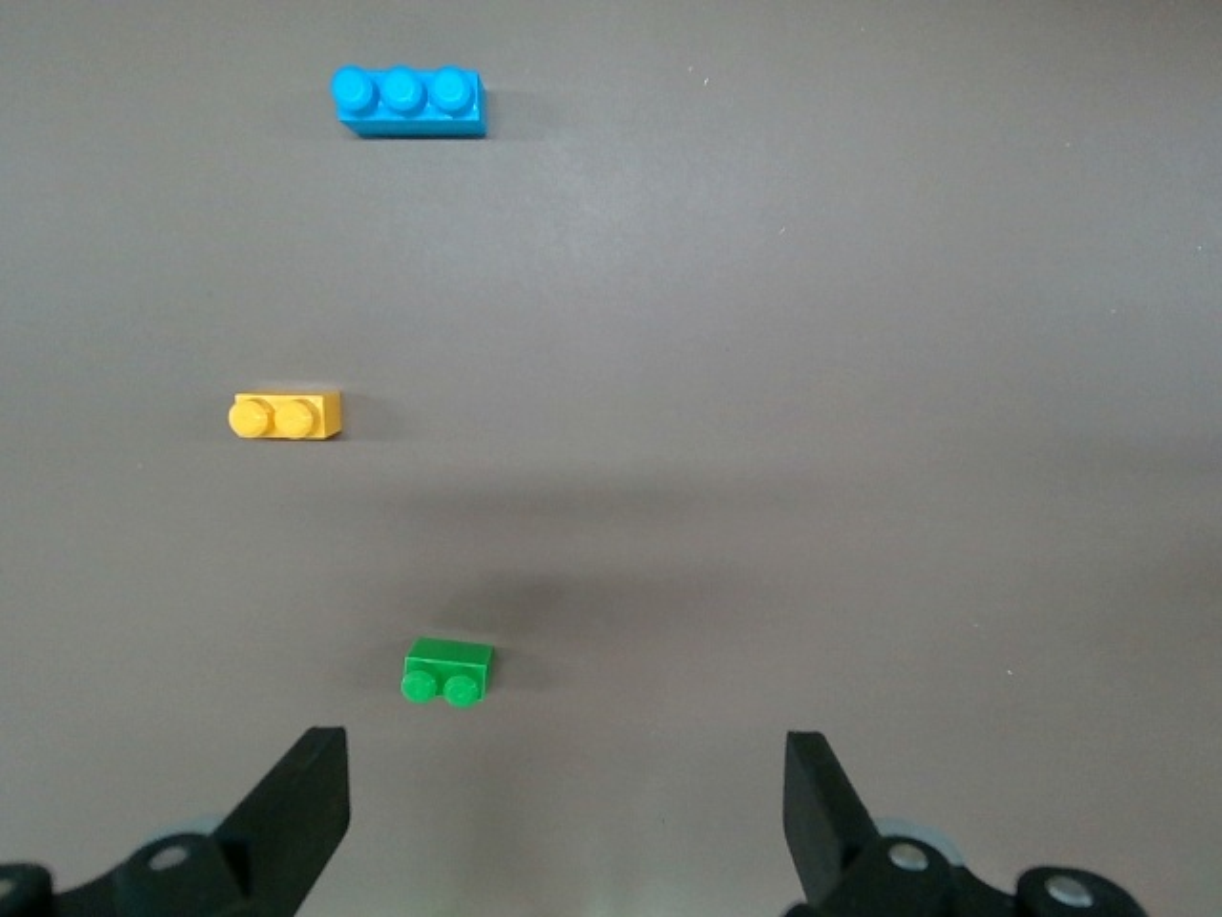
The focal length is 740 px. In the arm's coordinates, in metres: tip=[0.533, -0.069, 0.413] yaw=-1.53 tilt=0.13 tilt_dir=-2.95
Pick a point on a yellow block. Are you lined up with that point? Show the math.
Yellow block: pixel (260, 415)
Where the gripper would land: (592, 429)
Error right in the image ≈ -0.229 m
Error up in the image ≈ 0.025 m
Image right, in the arm's axes = (cos(yaw), sin(yaw)) = (cos(-1.53), sin(-1.53)) = (0.041, -0.999)
Image up, in the arm's axes = (-sin(yaw), cos(yaw)) = (0.999, 0.041)
Move = error right · image right + error up · image up = -0.229 · (0.041, -0.999) + 0.025 · (0.999, 0.041) = (0.016, 0.230) m
Target = tip + move = (0.533, -0.069) + (0.016, 0.230) = (0.549, 0.161) m
Length of the move = √(0.016² + 0.230²) = 0.231 m
Lined up (within 0.02 m)? 0.231 ≥ 0.02, so no
